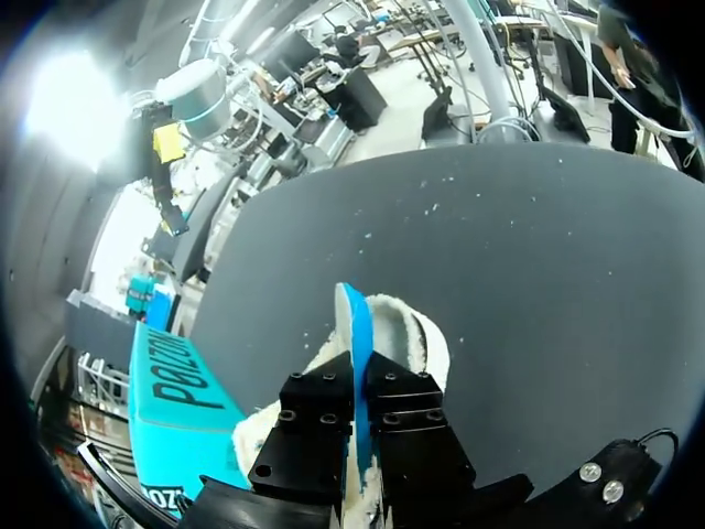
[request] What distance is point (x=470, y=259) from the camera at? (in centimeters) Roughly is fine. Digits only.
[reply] 17
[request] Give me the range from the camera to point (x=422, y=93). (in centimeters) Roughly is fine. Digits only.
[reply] 168
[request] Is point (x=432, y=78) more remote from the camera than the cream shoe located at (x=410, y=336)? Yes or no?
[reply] yes
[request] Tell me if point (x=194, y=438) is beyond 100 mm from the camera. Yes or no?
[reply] yes
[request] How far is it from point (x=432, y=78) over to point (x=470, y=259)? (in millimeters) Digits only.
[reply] 1211
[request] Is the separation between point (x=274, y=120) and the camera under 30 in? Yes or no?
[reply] no
